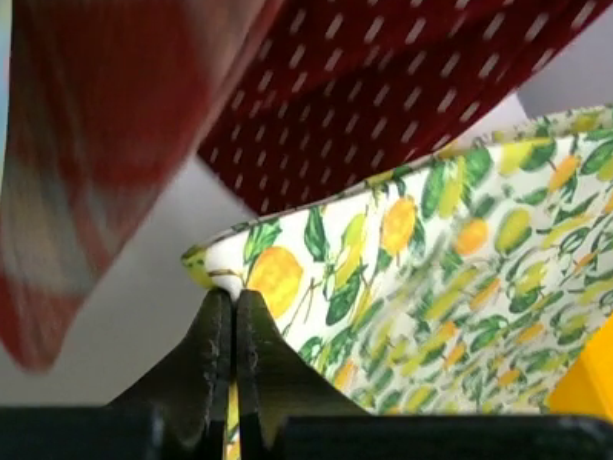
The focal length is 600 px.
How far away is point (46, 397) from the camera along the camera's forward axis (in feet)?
1.02

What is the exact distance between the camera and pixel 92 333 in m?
0.34

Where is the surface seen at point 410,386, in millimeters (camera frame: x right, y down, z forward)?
(44, 67, 261)

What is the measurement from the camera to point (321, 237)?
16.9cm

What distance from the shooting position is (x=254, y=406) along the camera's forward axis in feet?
0.26

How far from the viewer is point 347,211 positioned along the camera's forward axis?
17.4 cm

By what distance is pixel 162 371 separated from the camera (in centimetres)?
9.2

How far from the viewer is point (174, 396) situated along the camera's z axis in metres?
0.08

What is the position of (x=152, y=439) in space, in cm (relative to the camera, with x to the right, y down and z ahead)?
(-1.0, 1.3, 3.7)

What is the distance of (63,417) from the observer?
0.110 ft

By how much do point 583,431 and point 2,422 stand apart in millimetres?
33

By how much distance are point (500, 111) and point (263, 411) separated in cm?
73.3

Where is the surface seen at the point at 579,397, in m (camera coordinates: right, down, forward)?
(0.243, 0.150, 0.561)

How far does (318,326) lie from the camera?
0.19m

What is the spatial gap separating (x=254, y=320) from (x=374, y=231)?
79 millimetres

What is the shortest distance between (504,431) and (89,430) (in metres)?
0.02
